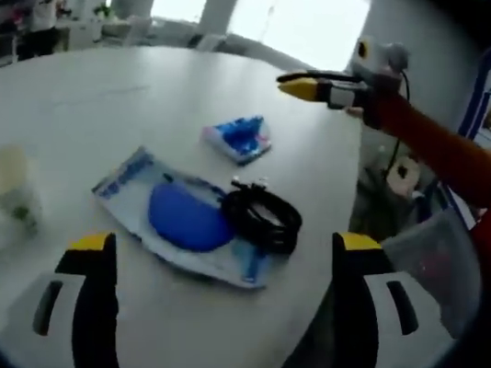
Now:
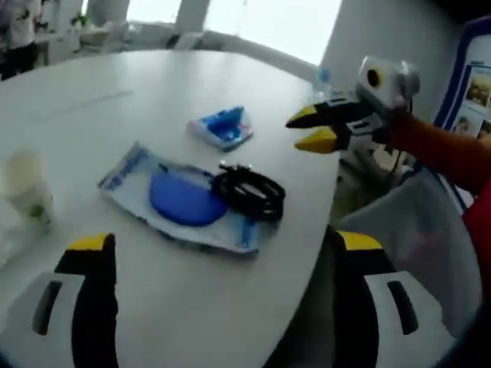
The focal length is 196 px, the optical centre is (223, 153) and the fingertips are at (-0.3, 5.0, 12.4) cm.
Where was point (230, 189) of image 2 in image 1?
[240, 211]
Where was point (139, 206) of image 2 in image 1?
[135, 220]
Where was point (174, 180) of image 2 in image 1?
[178, 194]
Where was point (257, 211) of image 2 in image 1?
[268, 240]
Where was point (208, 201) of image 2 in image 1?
[214, 223]
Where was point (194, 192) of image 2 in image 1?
[199, 210]
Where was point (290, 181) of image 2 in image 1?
[306, 206]
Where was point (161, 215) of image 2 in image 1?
[158, 234]
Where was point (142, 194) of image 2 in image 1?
[140, 207]
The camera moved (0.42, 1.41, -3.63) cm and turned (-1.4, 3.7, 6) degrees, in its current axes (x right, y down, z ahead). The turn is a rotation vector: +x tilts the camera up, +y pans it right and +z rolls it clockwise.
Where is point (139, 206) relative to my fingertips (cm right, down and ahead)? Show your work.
In image 1: (135, 220)
Lens distortion: too large to triangulate
Depth ≈ 21.9 cm
Right of the camera ≈ -10.3 cm
Down from the camera ≈ 6.5 cm
Offset = (right, down, depth) - fingertips = (-10.3, 6.5, 21.9) - (-0.3, 5.0, 12.4) = (-10.0, 1.5, 9.5) cm
Would closing now pinch that exact spot? no
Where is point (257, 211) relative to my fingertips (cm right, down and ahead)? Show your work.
In image 1: (268, 240)
Lens distortion: too large to triangulate
Depth ≈ 22.9 cm
Right of the camera ≈ 4.3 cm
Down from the camera ≈ 7.0 cm
Offset = (right, down, depth) - fingertips = (4.3, 7.0, 22.9) - (-0.3, 5.0, 12.4) = (4.6, 2.0, 10.5) cm
Would closing now pinch that exact spot? no
